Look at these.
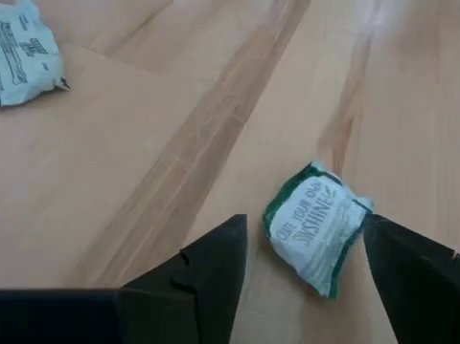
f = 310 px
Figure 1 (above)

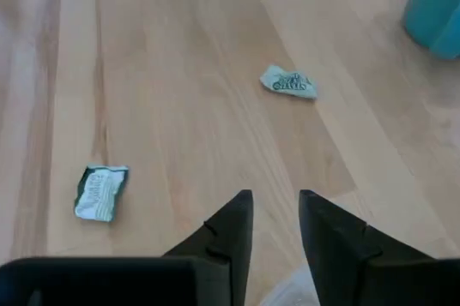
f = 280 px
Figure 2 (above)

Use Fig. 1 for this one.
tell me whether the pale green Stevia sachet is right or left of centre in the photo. right
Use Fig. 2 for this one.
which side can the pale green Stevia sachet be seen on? left
